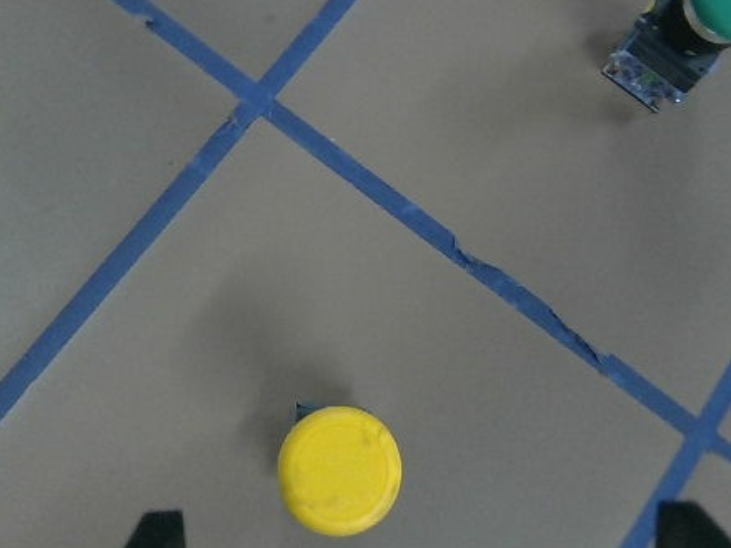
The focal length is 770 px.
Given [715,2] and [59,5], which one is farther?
[59,5]

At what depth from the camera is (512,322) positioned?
33.5 centimetres

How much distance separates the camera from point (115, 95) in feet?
1.07

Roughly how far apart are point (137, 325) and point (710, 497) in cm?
25.2

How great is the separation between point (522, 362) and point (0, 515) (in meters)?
0.22

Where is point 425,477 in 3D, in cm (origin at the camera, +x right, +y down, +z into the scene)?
(2.5, 8.4, 32.3)

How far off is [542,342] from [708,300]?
79 millimetres

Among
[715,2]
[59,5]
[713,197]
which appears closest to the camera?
[715,2]

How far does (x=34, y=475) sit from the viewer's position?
1.000 feet

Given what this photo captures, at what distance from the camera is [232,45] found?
33.6cm

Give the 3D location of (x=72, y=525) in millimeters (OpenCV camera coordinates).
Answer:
(-114, 98, 304)

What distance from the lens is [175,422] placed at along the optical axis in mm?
313

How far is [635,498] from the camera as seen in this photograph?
331mm

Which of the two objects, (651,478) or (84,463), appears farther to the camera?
(651,478)

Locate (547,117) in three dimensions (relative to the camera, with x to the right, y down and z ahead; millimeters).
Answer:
(82, -71, 348)

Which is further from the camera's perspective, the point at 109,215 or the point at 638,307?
the point at 638,307

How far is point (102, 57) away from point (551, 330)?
0.743 feet

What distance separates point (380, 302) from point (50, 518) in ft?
0.51

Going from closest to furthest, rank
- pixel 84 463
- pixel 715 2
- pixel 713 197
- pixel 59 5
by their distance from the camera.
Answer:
pixel 715 2 < pixel 84 463 < pixel 59 5 < pixel 713 197

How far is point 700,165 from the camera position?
353 mm

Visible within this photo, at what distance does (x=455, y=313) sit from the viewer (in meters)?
0.33

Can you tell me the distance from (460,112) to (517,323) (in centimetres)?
9.7

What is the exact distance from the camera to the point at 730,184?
1.161 ft
